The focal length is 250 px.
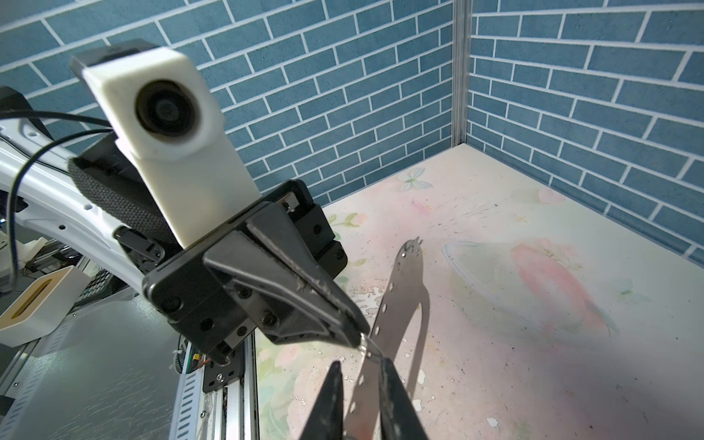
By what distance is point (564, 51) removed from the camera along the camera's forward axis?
46.1cm

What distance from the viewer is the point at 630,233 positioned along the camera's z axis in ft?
1.47

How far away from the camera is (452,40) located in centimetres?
65.6

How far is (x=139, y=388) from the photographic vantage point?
46.0 centimetres

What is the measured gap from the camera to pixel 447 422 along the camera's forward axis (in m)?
0.33

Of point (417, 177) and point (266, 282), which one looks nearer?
point (266, 282)

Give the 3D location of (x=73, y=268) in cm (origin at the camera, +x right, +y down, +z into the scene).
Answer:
(-81.4, 10.2, 70.9)

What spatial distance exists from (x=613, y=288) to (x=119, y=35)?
92.4cm

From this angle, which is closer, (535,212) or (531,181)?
(535,212)

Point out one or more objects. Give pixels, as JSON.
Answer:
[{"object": "white box", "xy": [37, 301]}, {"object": "keyring", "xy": [404, 293]}]

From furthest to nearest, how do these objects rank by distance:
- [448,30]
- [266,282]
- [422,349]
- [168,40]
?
[448,30] → [168,40] → [422,349] → [266,282]

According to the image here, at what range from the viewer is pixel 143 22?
0.44m

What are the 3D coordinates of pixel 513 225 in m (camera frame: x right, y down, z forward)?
(0.324, -0.009, 0.519)

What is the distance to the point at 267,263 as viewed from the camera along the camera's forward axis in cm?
10.6

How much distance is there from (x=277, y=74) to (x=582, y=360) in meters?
0.72

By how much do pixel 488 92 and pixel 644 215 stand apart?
0.41 metres

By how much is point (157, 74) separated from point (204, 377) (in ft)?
1.70

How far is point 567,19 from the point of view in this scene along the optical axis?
1.442 ft
